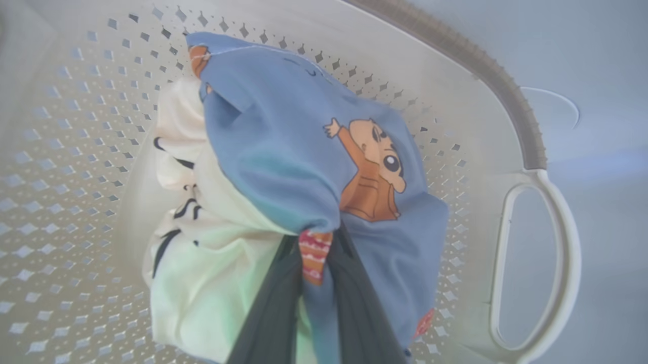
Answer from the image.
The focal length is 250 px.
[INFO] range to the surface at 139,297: 188 mm
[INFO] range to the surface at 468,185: 176 mm
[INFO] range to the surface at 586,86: 156 mm
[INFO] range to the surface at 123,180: 195 mm
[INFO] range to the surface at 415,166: 116 mm
